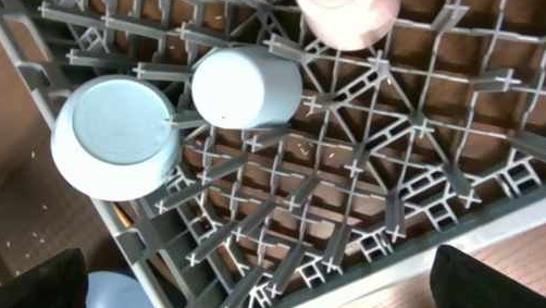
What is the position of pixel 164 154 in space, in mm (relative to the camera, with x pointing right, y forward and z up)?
(-96, 309, 0)

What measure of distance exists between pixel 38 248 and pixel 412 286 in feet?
1.614

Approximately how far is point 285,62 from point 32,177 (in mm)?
404

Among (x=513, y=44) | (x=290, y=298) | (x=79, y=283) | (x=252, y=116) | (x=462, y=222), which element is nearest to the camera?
(x=79, y=283)

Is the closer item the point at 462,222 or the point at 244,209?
the point at 462,222

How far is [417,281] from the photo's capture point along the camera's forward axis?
337 millimetres

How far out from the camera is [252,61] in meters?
0.242

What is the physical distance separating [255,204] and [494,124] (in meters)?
0.229

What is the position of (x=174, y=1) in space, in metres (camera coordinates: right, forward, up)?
(-0.103, 0.362, 0.159)

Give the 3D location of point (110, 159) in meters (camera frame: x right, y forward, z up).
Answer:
(-0.134, 0.287, -0.004)

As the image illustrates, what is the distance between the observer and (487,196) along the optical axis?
301 mm

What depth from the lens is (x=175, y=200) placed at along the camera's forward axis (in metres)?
0.317

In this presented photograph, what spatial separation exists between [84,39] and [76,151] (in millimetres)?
183

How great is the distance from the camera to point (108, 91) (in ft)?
0.990

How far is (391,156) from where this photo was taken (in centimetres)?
31.3

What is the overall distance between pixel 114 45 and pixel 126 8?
0.044m

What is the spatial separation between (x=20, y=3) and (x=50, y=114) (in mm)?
142

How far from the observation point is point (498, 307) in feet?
0.241

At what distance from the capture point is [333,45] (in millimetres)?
291

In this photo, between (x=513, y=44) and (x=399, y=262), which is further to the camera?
(x=399, y=262)

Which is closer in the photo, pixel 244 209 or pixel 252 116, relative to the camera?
pixel 252 116

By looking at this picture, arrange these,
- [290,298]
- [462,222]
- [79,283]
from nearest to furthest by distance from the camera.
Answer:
[79,283] → [462,222] → [290,298]

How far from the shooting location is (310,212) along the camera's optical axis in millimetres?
354
